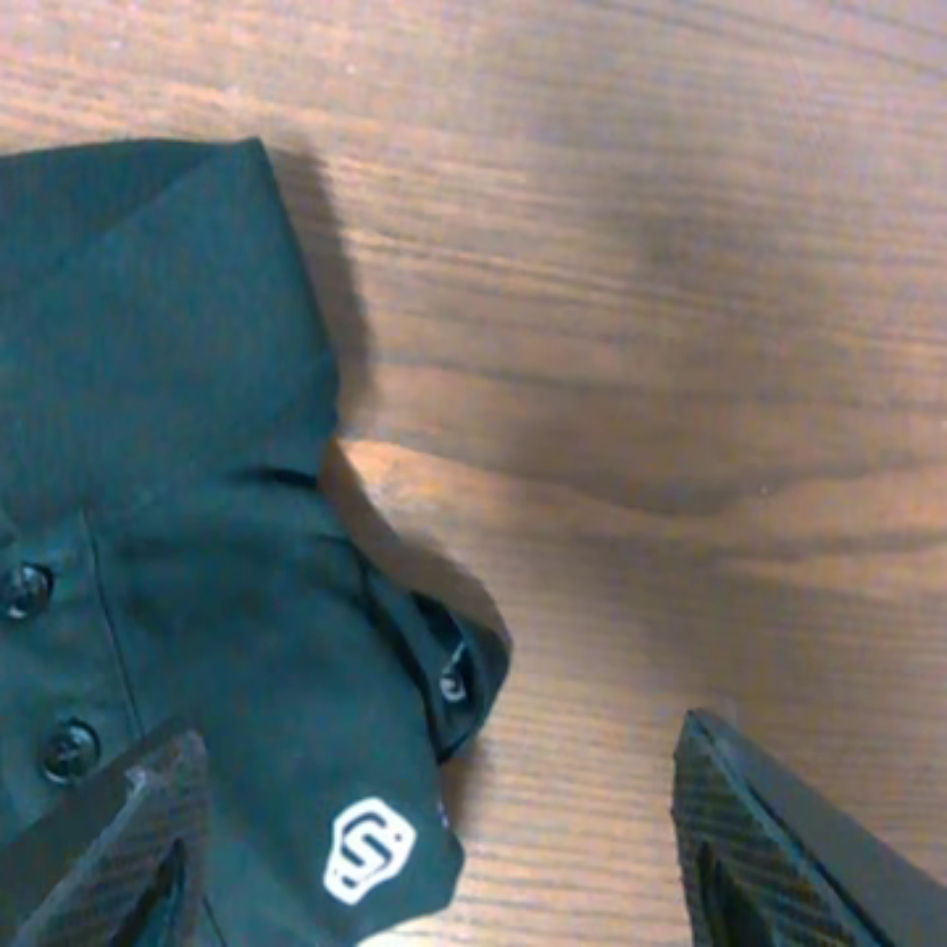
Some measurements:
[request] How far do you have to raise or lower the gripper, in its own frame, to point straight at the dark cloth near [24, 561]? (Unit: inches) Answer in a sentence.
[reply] The up/down move of the end effector in its own frame that lines it up with the dark cloth near [24, 561] is 1.6 inches down.
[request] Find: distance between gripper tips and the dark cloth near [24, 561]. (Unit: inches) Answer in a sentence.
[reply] The dark cloth near [24, 561] is located 6.4 inches from the end effector's fingertips.
